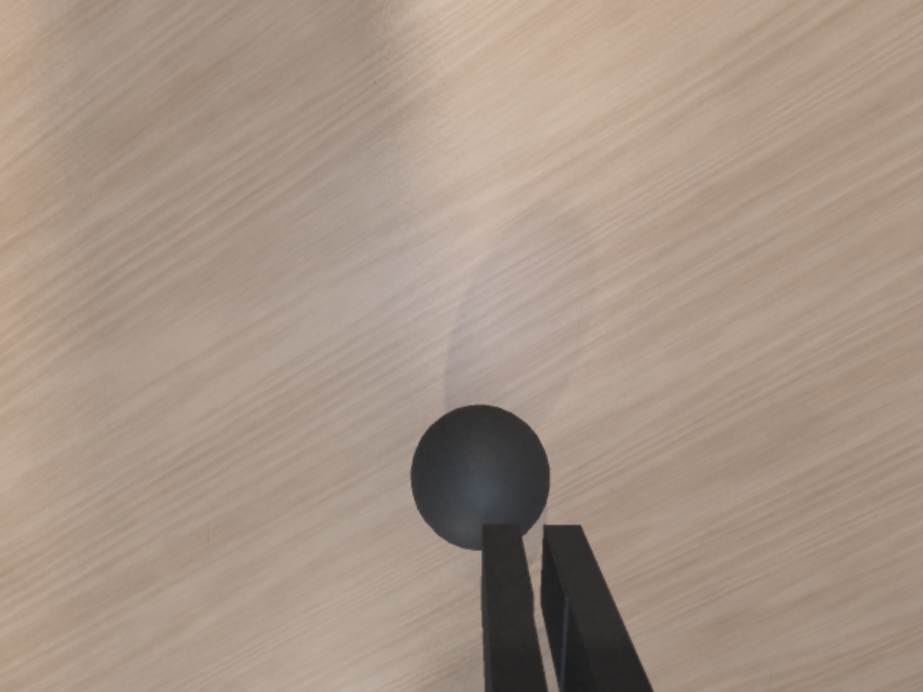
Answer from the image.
alignment offset from the gripper's centerline to the spot at (544, 372):
Right 2.2 cm and up 1.7 cm
claw alignment to the spot at (3, 616):
Left 26.0 cm and down 11.8 cm
TCP approach distance the ball located at (479, 475):
5.2 cm
end effector to the spot at (544, 372) axial:
10.6 cm
axial distance tip to the spot at (557, 470):
10.5 cm
the spot at (3, 616) offset from the jaw tips along pointing direction:
10.9 cm
